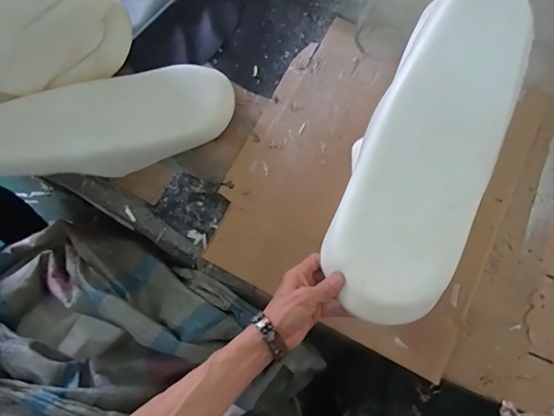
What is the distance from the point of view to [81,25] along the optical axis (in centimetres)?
71.0

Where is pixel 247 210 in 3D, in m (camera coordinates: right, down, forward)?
(-0.058, 0.003, 0.808)

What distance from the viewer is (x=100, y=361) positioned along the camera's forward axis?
1106 mm

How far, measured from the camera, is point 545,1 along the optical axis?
0.805m

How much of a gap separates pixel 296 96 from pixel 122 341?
830 millimetres

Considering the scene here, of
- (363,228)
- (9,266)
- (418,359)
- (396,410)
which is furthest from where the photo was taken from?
(396,410)

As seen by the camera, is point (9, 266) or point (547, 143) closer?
point (547, 143)

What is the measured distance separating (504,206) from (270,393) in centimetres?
60.8

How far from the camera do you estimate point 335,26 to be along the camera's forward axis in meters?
0.887

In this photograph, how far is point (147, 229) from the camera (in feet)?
2.764

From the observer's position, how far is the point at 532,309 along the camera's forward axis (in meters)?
0.719

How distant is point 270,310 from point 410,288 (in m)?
0.175

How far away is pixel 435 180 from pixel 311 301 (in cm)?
21.2

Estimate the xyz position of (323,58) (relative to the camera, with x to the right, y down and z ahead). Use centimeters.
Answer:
(10.1, -32.7, 86.3)

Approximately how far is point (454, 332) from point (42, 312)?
1.070 metres

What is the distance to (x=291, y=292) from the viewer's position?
516 millimetres

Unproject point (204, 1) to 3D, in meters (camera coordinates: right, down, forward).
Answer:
(-0.166, -0.477, 0.909)

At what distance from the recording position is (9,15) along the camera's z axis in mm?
634

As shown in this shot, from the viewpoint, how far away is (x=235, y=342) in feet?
1.615

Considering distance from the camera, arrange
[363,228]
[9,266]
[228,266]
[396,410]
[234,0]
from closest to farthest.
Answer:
[363,228] < [228,266] < [234,0] < [9,266] < [396,410]

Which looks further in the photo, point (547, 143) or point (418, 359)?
point (547, 143)

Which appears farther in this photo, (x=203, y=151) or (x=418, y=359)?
(x=203, y=151)

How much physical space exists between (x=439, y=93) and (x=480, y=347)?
48.2 centimetres
